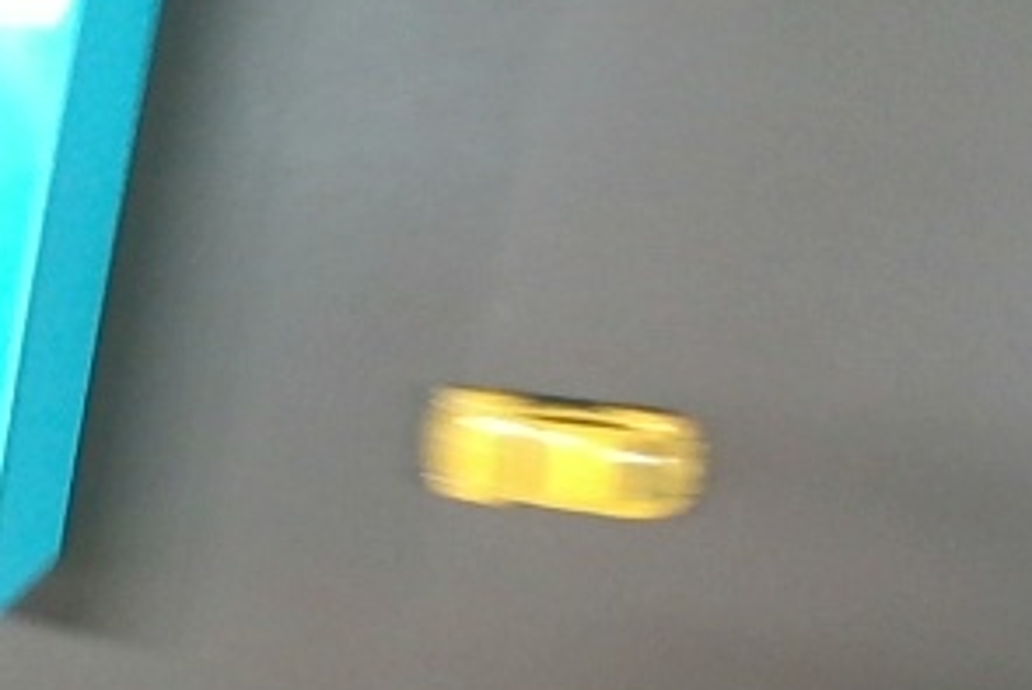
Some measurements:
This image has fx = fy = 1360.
Please, the length of the yellow beetle car @ column 495, row 446? No need to be exact. Reply in plain English.
It comes to about 5 inches.
From this photo, how wide is the yellow beetle car @ column 495, row 446? No need to be exact. Reply in plain English.
I'd estimate 2 inches.
Looking at this photo, what's the depth of the yellow beetle car @ column 495, row 446? No need to be exact. Reply in plain English.
That's 23 inches.
